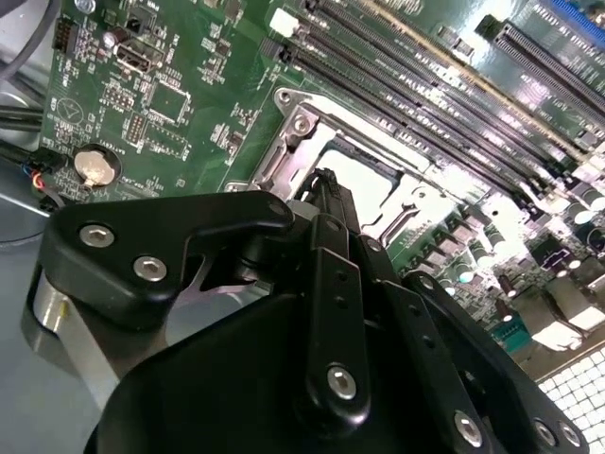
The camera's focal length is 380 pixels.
Assess if the socket seen at <301, 126> is at a larger distance from the camera than the point at <311, 19>. (yes/no)
Yes
Please report the distance between the lens and the point at <164, 215>.
9 centimeters
Taking the point at <421, 36> as the reference, how far behind it is the point at <256, 138> in depth?
3 centimeters
If I'm looking through this camera, how far away is the point at <267, 170>?
19 centimeters
